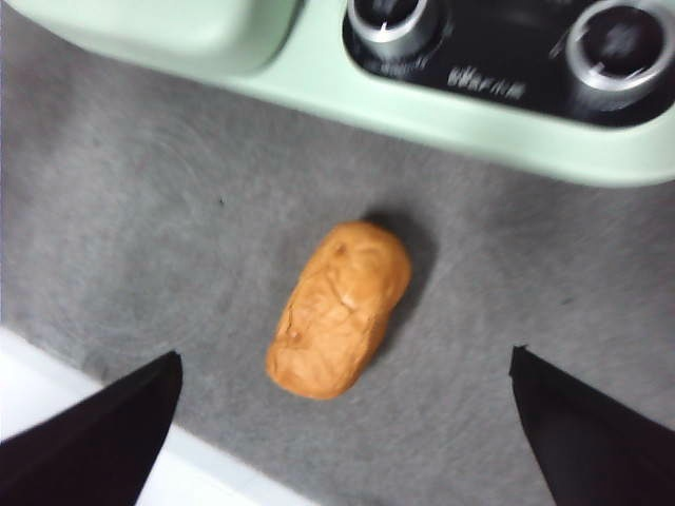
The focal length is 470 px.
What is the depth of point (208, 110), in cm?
29.7
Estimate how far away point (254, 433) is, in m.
0.281
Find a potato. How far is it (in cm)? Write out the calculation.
Location: (340, 308)
Opposite edges: (299, 395), (379, 226)
Span in the image = √((379 - 299)² + (395 - 226)²) = 187 px
Actual span ≈ 8.9 cm
Distance = focal length × actual span / span in the image = 470 × 8.9 / 187 = 22.4 cm
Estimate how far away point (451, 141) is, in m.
0.199
